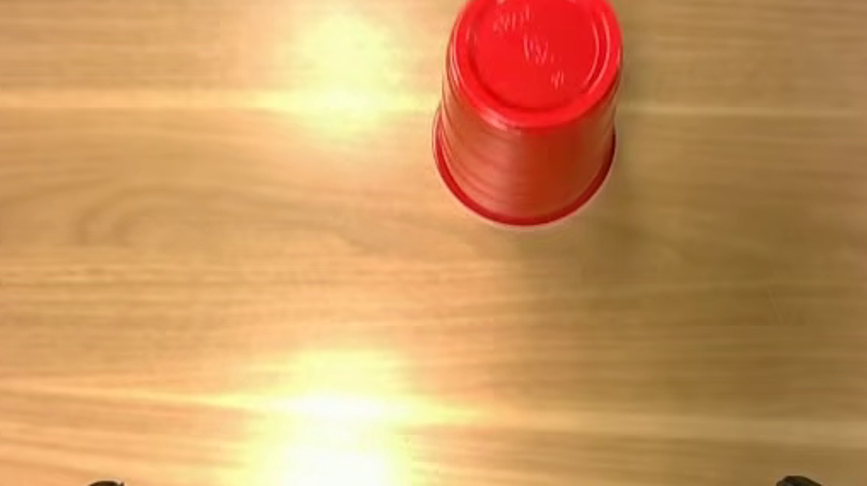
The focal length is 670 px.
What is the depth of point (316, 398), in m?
0.350
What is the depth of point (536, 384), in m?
0.342
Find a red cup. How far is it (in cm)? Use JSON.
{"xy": [524, 123], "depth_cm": 23.8}
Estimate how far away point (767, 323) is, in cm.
33.6
